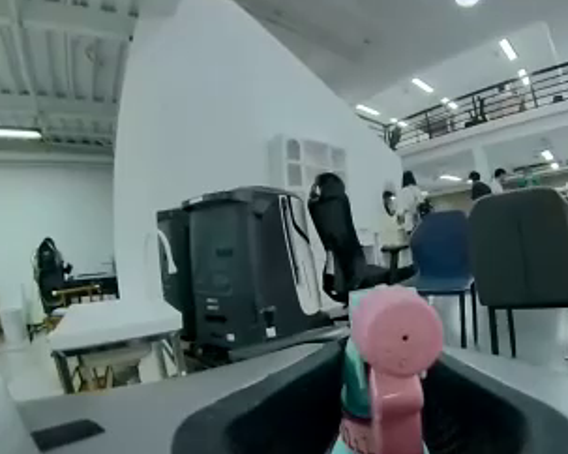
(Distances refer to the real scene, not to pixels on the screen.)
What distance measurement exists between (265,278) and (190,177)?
1418mm

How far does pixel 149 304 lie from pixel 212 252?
43.0cm

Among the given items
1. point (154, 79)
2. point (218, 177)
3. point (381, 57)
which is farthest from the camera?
point (381, 57)

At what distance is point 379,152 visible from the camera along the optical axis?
13.702ft

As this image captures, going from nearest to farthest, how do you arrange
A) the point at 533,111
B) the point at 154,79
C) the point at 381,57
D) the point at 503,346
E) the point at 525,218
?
the point at 525,218 → the point at 503,346 → the point at 154,79 → the point at 533,111 → the point at 381,57

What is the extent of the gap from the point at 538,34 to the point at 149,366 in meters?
7.894

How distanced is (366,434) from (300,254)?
5.500 ft

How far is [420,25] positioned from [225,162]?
225.89 inches

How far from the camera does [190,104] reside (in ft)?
8.521

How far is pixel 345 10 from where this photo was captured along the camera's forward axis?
5.261 m

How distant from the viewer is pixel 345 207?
1.643m

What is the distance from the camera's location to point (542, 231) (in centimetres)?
62.8

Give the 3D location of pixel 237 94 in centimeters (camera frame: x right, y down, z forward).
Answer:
(-54.6, -136.5, 292.0)

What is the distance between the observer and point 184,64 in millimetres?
2592

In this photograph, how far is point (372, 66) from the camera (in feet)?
22.285

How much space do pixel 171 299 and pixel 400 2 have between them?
21.791 feet

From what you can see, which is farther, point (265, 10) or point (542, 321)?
point (265, 10)

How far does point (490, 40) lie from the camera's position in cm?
444.8

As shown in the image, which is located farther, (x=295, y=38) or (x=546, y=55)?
(x=295, y=38)

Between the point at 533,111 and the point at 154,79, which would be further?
the point at 533,111

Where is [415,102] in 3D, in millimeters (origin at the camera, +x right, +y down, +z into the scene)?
(3615, -3677, 7116)

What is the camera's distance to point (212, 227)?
1629 mm

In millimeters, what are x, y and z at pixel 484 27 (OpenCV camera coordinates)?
(4079, -4522, 4296)
